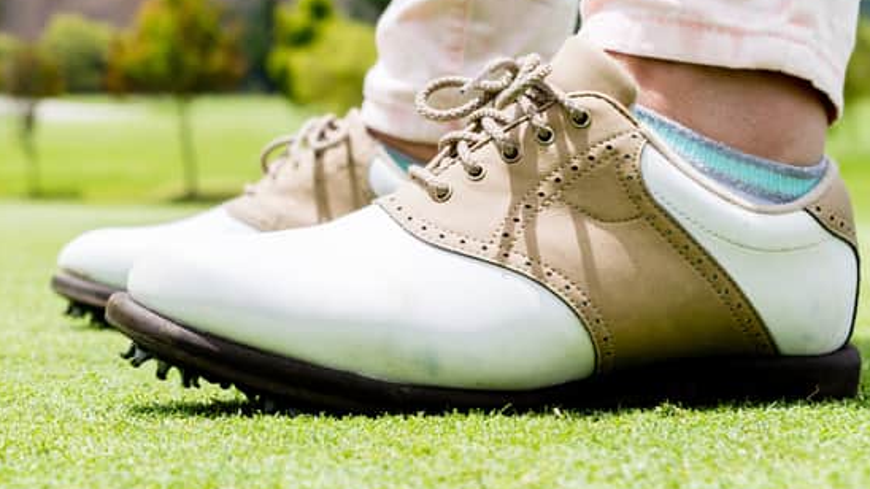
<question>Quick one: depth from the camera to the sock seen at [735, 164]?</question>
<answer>Around 73.1 cm</answer>
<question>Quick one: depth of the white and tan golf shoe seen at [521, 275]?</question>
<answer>Around 73.7 cm</answer>
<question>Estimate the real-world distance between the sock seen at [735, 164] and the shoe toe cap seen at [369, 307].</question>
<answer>Around 13.5 cm</answer>
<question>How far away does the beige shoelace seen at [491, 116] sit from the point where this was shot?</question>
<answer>Around 76.0 cm</answer>
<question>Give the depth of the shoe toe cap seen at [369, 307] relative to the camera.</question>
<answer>Around 73.2 cm</answer>
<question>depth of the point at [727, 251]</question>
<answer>Around 73.1 cm</answer>
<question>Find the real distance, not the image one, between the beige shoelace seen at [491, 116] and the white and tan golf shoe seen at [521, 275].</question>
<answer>Around 6.1 cm</answer>
